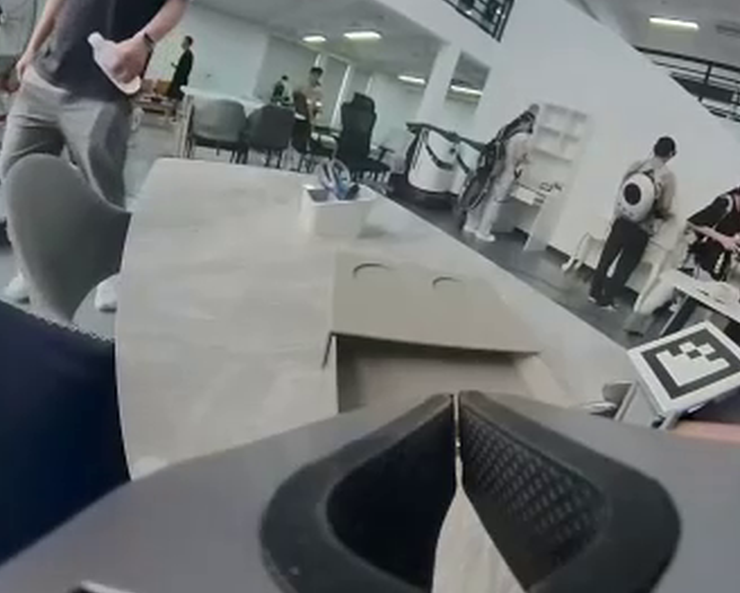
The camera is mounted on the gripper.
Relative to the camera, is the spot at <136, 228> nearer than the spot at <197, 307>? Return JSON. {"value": false}
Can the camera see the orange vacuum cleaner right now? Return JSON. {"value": false}
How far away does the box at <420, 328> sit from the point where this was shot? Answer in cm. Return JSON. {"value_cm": 36.6}
